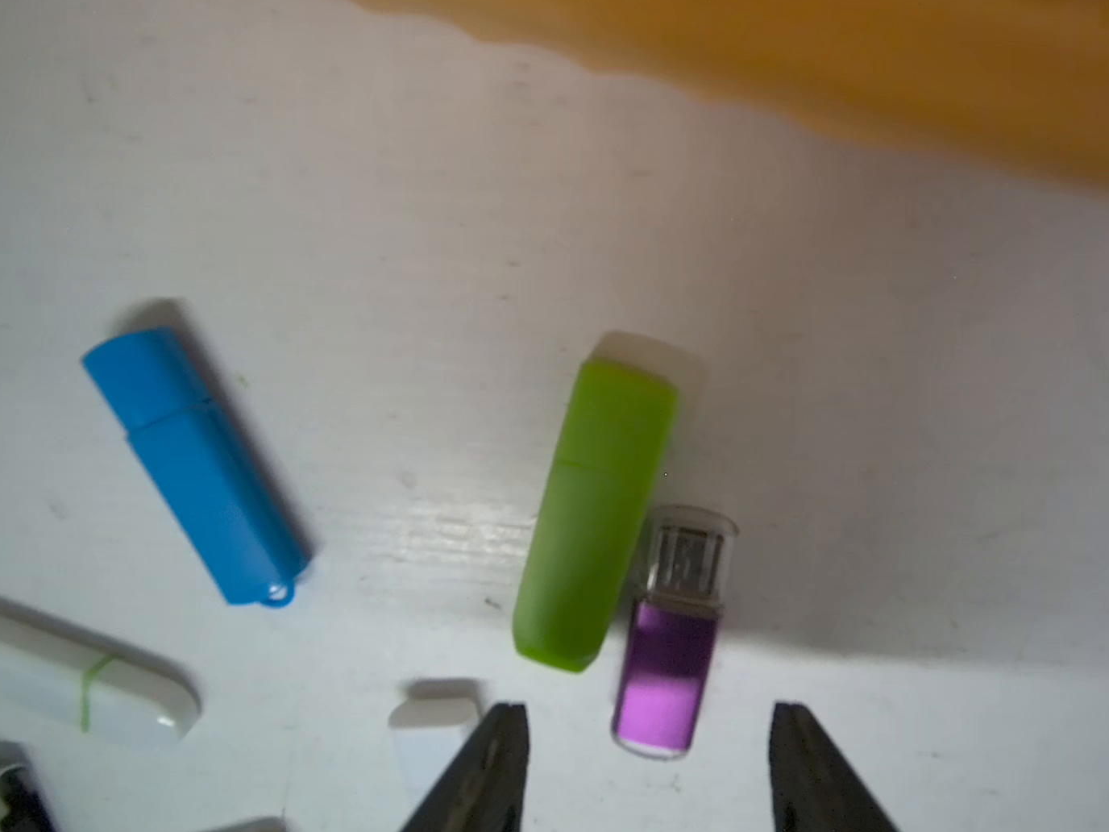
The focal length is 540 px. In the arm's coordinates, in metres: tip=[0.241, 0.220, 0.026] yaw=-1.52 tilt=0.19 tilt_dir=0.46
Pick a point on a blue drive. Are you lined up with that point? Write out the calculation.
Blue drive: pixel (185, 443)
Going straight down, the gripper lands at: (641, 679)
Offset right in the picture ≈ -0.083 m
Offset up in the picture ≈ 0.045 m
Picture right, in the arm's axes = (cos(yaw), sin(yaw)) = (cos(-1.52), sin(-1.52)) = (0.051, -0.999)
Picture up, in the arm's axes = (-sin(yaw), cos(yaw)) = (0.999, 0.051)
Move = offset right × picture right + offset up × picture up = -0.083 × (0.051, -0.999) + 0.045 × (0.999, 0.051) = (0.041, 0.085) m
New position = tip + move = (0.241, 0.220) + (0.041, 0.085) = (0.282, 0.305) m
Length of the move = √(0.041² + 0.085²) = 0.094 m
Lined up (within 0.02 m)? 0.094 ≥ 0.02, so no
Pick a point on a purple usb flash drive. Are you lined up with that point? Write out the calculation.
Purple usb flash drive: pixel (691, 537)
Going straight down, the gripper lands at: (641, 679)
Offset right in the picture ≈ 0.009 m
Offset up in the picture ≈ 0.029 m
Picture right, in the arm's axes = (cos(yaw), sin(yaw)) = (cos(-1.52), sin(-1.52)) = (0.051, -0.999)
Picture up, in the arm's axes = (-sin(yaw), cos(yaw)) = (0.999, 0.051)
Move = offset right × picture right + offset up × picture up = 0.009 × (0.051, -0.999) + 0.029 × (0.999, 0.051) = (0.029, -0.008) m
New position = tip + move = (0.241, 0.220) + (0.029, -0.008) = (0.270, 0.212) m
Length of the move = √(0.029² + (-0.008)²) = 0.030 m
Lined up (within 0.02 m)? 0.030 ≥ 0.02, so no
